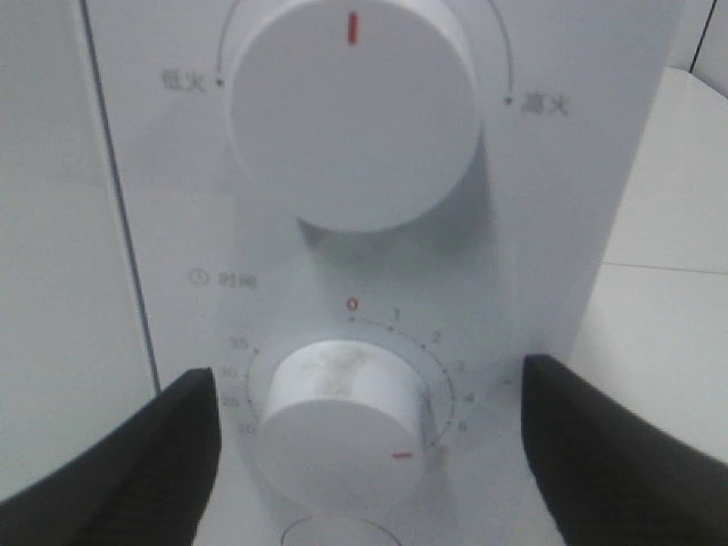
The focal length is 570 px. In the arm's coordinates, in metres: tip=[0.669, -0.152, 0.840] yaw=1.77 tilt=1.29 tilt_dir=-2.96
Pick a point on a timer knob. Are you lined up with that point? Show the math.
Timer knob: pixel (342, 422)
Spot straight below the gripper: (365, 399)
Error right in the picture ≈ -0.005 m
Error up in the picture ≈ -0.007 m
Picture right, in the arm's axes = (cos(yaw), sin(yaw)) = (cos(1.77), sin(1.77)) = (-0.198, 0.980)
Picture up, in the arm's axes = (-sin(yaw), cos(yaw)) = (-0.980, -0.198)
Move = error right · picture right + error up · picture up = -0.005 · (-0.198, 0.980) + (-0.007) · (-0.980, -0.198) = (0.008, -0.004) m
New position = tip + move = (0.669, -0.152) + (0.008, -0.004) = (0.677, -0.156) m
Length of the move = √(0.008² + (-0.004)²) = 0.009 m
Lined up (within 0.02 m)? 0.009 < 0.02, so yes
